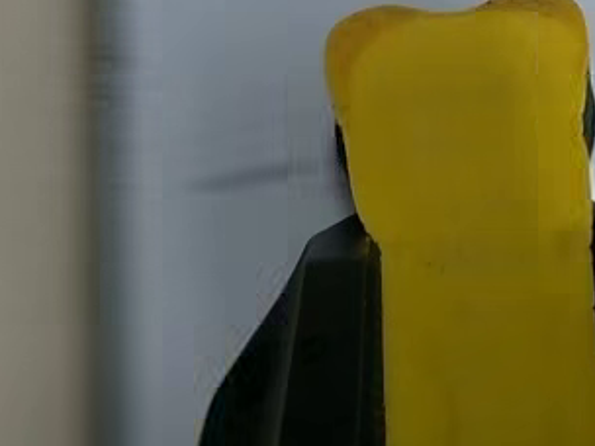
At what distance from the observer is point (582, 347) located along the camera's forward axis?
0.248ft

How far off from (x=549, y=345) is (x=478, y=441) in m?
0.012

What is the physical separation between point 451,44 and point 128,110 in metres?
0.056

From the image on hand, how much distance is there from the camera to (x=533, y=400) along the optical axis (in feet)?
0.248

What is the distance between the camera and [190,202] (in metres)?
0.120

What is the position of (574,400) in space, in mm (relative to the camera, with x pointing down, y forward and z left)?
(18, 75, -27)

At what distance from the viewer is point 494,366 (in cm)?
7.7

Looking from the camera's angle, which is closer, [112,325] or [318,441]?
[318,441]

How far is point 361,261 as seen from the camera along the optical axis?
0.083 metres

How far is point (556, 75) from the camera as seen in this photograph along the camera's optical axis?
8.6cm

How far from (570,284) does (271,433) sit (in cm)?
3.5

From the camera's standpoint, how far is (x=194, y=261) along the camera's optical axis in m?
0.119

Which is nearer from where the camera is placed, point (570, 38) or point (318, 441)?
point (318, 441)

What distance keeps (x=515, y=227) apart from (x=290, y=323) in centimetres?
2.6

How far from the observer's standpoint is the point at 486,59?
0.282 feet

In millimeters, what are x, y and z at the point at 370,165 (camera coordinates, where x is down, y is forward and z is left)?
(-7, 88, -9)

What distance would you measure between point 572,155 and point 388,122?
2.1 cm

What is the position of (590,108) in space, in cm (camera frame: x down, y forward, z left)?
(-1.5, 9.5, -3.8)

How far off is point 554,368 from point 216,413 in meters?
0.033

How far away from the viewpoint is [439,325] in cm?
8.0
